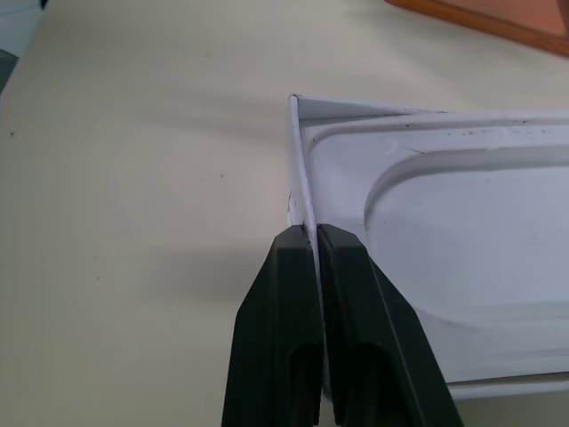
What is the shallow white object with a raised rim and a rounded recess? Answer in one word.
Tray
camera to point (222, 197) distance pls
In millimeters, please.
125
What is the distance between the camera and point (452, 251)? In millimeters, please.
109
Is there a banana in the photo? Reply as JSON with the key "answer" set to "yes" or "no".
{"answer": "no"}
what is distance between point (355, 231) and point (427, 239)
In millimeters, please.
25
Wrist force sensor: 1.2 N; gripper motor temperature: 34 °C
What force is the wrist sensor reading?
It reads 1.2 N
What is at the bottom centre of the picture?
It is the pair of dark fingers of a gripper.
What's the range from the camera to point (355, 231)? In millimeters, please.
104
